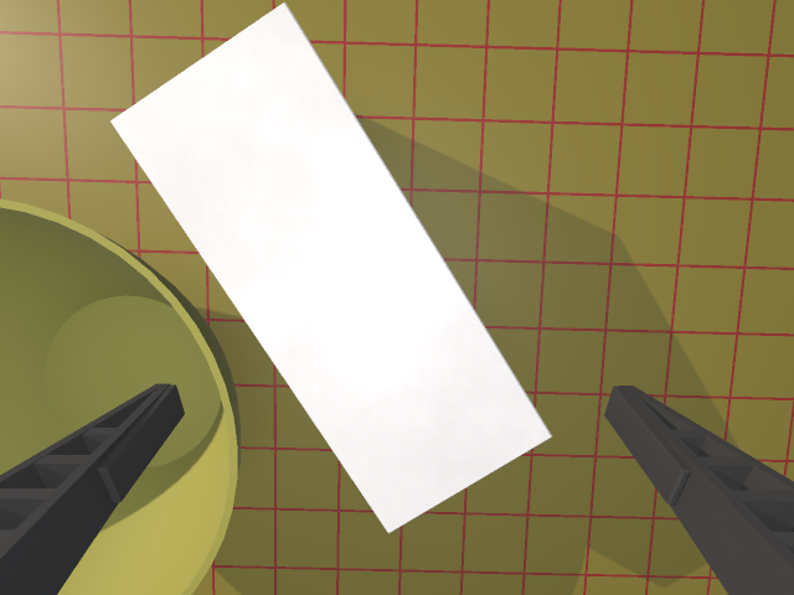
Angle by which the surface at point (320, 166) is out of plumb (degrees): 90 degrees
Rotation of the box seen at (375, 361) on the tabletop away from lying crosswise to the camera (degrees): 58 degrees
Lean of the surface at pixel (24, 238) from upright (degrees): 26 degrees
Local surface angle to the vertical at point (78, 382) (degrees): 90 degrees
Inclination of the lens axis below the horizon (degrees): 85 degrees
